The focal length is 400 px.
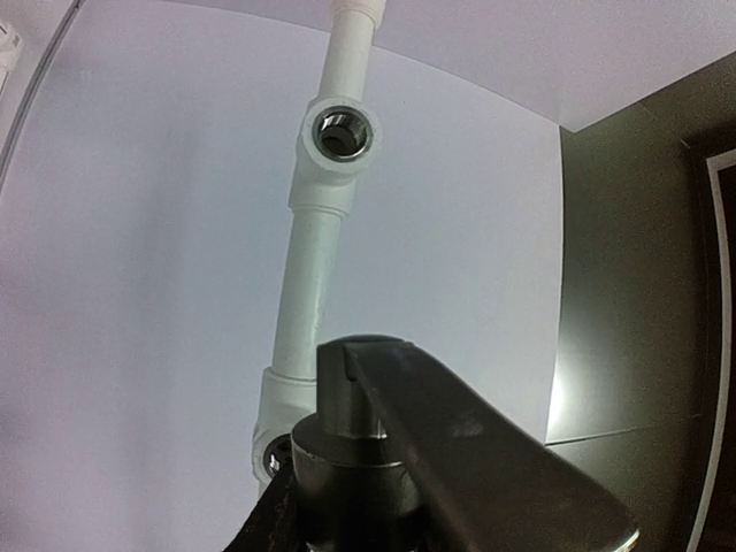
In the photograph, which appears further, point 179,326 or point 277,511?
point 179,326

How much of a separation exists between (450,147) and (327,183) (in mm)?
487

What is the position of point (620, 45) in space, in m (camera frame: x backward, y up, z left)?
(-0.454, 0.361, -0.408)

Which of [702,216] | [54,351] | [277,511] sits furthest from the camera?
[702,216]

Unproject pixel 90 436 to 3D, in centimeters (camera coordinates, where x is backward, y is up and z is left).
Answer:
(-40.0, -20.6, 34.6)

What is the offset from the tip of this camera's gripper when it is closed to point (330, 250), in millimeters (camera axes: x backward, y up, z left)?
(-111, 65, 17)

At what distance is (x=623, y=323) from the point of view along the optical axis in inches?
31.32

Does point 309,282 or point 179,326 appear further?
point 179,326

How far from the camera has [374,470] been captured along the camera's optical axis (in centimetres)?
6.6

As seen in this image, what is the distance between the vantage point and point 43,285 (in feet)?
1.303

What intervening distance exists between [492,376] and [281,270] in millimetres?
371

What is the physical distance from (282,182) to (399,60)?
0.306 meters

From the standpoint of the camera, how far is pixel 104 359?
419 mm

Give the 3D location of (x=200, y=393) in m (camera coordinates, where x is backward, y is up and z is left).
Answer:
(-0.457, -0.148, 0.200)

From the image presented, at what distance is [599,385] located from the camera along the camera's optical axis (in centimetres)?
74.7

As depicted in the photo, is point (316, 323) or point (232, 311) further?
point (232, 311)

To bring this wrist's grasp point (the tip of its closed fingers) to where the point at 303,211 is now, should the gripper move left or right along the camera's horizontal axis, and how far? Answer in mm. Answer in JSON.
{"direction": "left", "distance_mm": 31}

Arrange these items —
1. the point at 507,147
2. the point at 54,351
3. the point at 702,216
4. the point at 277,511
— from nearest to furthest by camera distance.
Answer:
1. the point at 277,511
2. the point at 54,351
3. the point at 507,147
4. the point at 702,216

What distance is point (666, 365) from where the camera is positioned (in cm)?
87.3

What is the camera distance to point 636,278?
2.727ft

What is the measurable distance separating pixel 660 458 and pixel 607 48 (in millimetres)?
1094

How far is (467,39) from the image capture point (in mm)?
537

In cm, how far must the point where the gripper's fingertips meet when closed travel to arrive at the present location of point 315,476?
3.1

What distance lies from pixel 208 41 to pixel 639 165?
3.610 ft

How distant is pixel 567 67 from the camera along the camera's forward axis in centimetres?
54.6

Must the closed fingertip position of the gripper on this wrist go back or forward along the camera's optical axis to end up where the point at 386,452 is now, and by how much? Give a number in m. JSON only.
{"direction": "back", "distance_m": 0.025}

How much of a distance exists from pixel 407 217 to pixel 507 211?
0.651 feet
